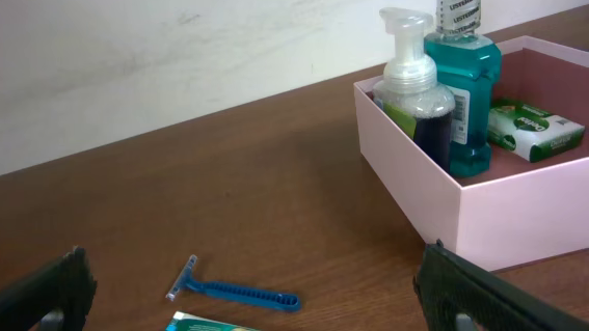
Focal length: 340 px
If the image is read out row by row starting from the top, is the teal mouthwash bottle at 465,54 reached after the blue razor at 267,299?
no
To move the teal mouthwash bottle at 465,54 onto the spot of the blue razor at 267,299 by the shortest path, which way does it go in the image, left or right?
left
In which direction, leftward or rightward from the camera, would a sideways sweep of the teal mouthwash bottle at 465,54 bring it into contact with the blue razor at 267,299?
leftward
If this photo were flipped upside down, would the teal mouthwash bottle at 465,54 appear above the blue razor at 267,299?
no
